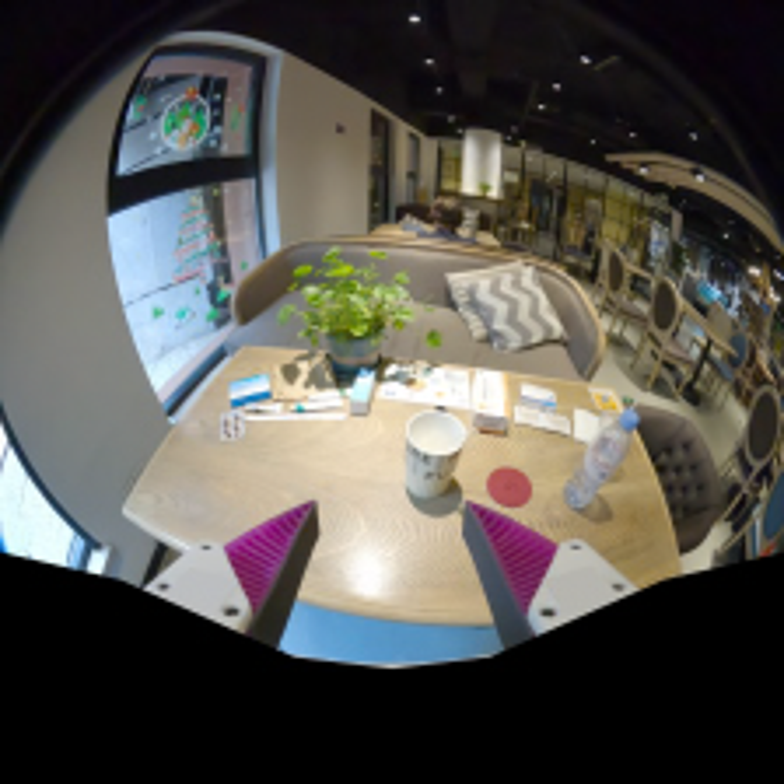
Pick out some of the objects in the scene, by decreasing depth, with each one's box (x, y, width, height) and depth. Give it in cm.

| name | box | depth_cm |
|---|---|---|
| wooden chair | [606, 248, 42, 88] | 235.4 |
| patterned cushion | [444, 259, 78, 84] | 147.1 |
| patterned cushion | [469, 266, 98, 88] | 131.0 |
| gray sofa | [228, 234, 378, 148] | 75.1 |
| blue and white box | [522, 385, 34, 28] | 69.0 |
| blue and white box | [228, 374, 45, 32] | 66.7 |
| blue and white box | [350, 368, 24, 48] | 66.4 |
| green potted plant | [276, 248, 140, 126] | 64.5 |
| red round coaster | [486, 469, 46, 39] | 51.3 |
| white cup | [406, 410, 63, 87] | 49.7 |
| clear plastic water bottle | [564, 410, 76, 98] | 37.9 |

